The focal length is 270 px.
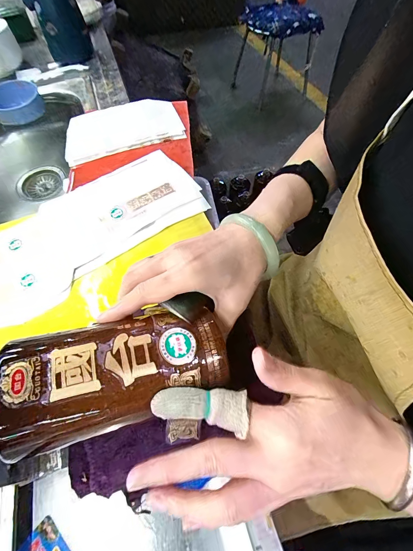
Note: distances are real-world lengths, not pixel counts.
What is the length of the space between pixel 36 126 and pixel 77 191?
323 millimetres

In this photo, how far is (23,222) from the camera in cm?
39.8

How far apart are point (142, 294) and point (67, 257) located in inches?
8.11

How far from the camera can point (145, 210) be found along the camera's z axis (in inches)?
15.65

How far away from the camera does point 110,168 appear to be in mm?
454

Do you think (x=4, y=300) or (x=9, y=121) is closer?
(x=4, y=300)

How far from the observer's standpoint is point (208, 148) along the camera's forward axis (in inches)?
63.96

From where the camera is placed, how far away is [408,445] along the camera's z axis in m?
0.201

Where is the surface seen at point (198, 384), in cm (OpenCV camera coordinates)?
(-0.6, 7.9, 20.8)

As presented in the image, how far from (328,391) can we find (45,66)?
94.9 centimetres

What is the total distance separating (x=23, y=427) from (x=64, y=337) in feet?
0.199

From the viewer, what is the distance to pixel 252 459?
0.189 m

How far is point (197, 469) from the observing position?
183 millimetres

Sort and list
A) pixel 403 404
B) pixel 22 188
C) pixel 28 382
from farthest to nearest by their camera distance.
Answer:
1. pixel 22 188
2. pixel 403 404
3. pixel 28 382

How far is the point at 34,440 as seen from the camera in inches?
7.23

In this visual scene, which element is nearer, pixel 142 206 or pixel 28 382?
pixel 28 382

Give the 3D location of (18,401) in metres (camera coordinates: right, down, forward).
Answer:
(-0.115, 0.076, 0.168)

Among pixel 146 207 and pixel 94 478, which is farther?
pixel 146 207

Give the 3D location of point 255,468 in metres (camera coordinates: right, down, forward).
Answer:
(0.031, 0.125, 0.189)

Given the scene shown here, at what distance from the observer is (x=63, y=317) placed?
0.335 metres

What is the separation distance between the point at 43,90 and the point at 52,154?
15.9 centimetres

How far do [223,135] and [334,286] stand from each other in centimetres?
169.0

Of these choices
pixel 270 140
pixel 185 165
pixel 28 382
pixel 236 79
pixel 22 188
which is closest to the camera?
pixel 28 382
